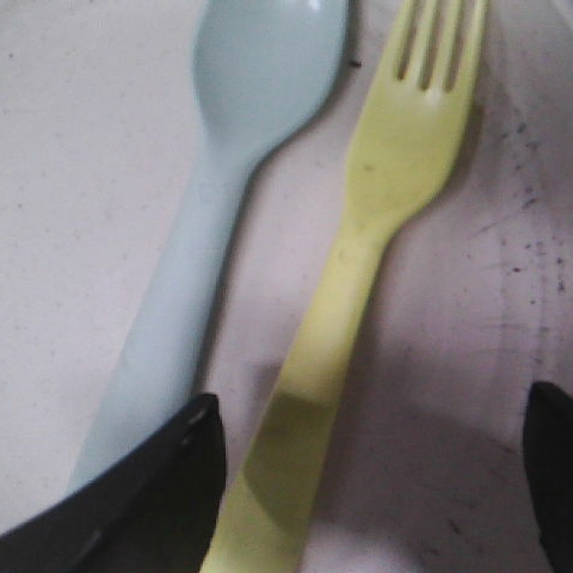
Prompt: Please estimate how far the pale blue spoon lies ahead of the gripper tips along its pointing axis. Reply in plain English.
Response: Around 3.9cm forward.

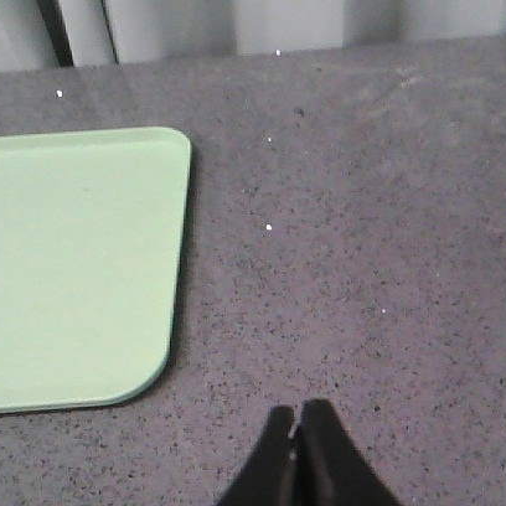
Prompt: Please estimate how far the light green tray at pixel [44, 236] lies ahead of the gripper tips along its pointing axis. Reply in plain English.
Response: Around 33.5cm forward.

